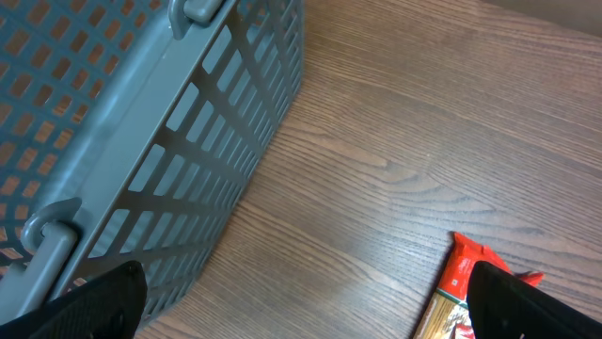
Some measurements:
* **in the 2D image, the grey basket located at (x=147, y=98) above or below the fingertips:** above
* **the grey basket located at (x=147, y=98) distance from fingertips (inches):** 4.1
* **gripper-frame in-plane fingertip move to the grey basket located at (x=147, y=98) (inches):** left 2.7; up 1.6
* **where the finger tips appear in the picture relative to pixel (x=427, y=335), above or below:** above
